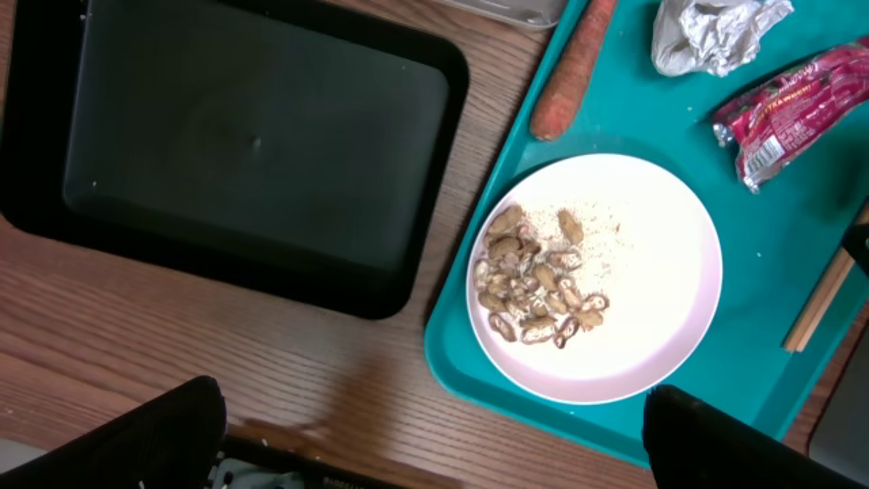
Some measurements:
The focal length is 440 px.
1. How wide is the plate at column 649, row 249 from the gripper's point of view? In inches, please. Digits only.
7.4
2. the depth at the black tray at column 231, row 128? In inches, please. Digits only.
12.0
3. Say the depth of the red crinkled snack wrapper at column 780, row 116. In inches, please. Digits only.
11.5
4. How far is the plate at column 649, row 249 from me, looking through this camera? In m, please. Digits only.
0.327
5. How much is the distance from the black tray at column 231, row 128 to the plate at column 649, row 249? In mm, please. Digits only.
314
